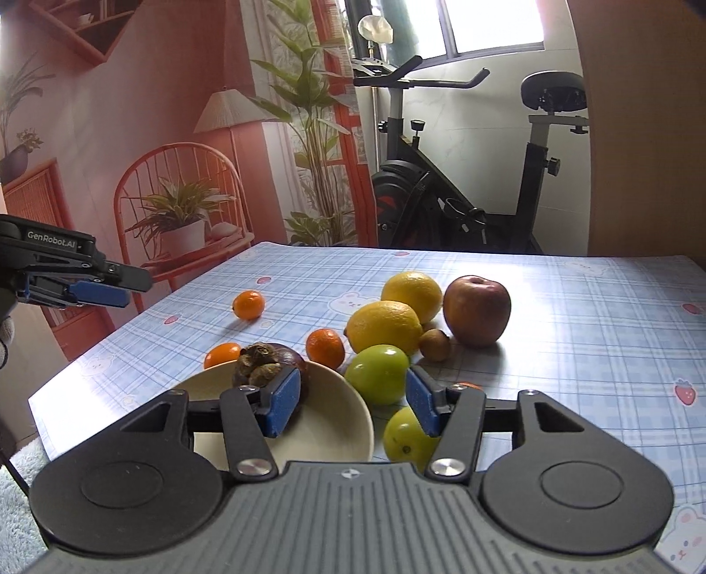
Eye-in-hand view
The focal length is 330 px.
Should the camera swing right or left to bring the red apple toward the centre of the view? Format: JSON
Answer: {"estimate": "right"}
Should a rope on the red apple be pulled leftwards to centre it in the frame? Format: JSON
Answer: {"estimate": "yes"}
